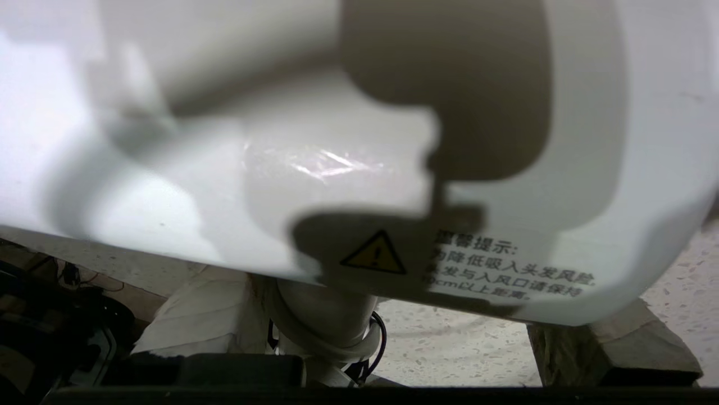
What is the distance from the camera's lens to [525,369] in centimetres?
20.6

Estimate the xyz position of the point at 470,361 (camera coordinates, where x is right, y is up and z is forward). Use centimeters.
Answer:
(6.0, -9.0, 20.4)

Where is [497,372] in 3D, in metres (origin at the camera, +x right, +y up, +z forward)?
(0.078, -0.098, 0.209)

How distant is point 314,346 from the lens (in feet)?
0.362

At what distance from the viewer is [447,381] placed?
0.723 feet

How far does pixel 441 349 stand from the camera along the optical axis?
0.644ft

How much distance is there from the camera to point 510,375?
210mm

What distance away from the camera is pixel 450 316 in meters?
0.178

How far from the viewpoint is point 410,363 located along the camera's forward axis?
0.210 meters

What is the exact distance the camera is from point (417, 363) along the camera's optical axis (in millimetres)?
209

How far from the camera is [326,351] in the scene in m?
0.112

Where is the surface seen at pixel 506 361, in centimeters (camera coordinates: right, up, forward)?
(8.0, -8.8, 20.0)
